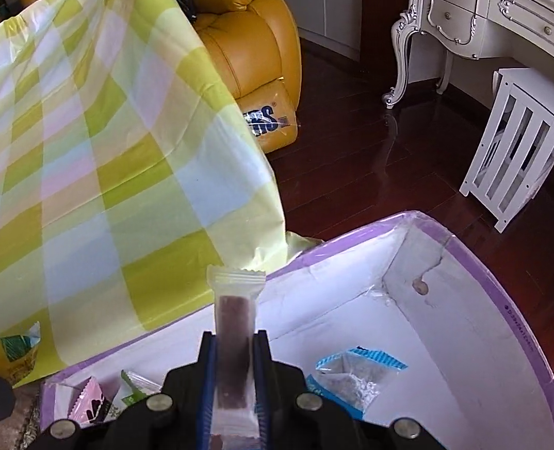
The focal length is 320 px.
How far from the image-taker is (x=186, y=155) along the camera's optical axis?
21.8 cm

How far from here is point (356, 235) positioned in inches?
8.36

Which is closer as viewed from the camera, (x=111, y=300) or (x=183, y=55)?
(x=111, y=300)

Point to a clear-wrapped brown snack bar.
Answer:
(234, 327)

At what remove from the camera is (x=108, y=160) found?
0.237 metres

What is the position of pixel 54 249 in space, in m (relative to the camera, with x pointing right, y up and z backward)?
(-0.156, -0.013, -0.184)

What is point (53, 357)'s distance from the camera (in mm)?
139

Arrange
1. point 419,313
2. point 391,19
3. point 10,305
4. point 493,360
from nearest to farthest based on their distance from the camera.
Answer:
1. point 10,305
2. point 493,360
3. point 419,313
4. point 391,19

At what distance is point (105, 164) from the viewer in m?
0.235

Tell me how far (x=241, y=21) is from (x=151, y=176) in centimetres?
89.0

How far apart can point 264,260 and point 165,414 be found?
117 millimetres

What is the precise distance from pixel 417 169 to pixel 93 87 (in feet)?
3.628

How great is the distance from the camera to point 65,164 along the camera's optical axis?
0.798 ft

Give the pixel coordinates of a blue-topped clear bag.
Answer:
(351, 377)

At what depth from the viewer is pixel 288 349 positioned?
0.274 m

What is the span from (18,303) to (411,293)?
0.323m

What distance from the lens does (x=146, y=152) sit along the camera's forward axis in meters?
0.232

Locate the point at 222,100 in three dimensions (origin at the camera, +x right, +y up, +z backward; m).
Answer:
(-0.034, 0.082, -0.196)

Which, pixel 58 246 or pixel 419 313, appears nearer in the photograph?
pixel 58 246
